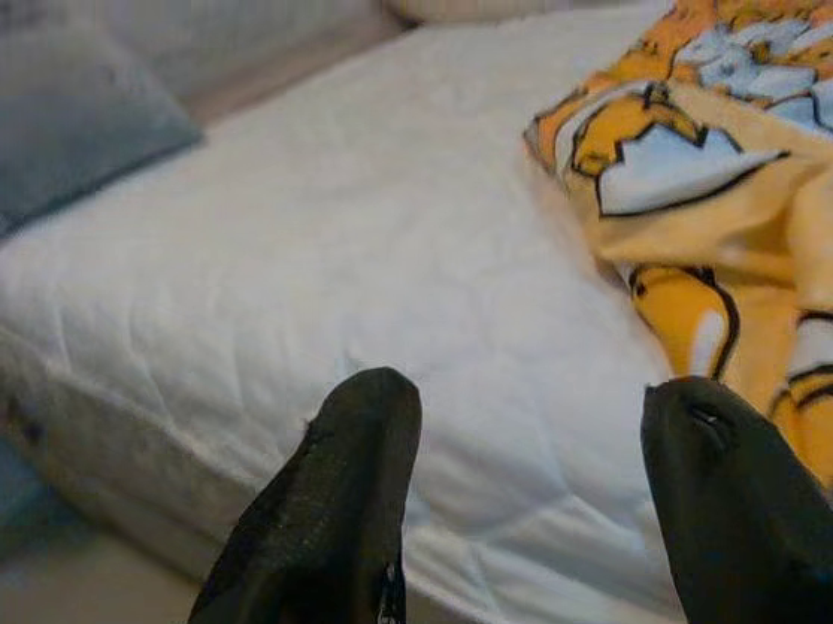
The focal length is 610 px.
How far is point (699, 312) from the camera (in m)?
0.350
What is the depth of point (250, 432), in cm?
50.5
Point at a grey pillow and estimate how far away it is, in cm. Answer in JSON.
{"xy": [87, 115], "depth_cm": 88.1}
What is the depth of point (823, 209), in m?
0.304
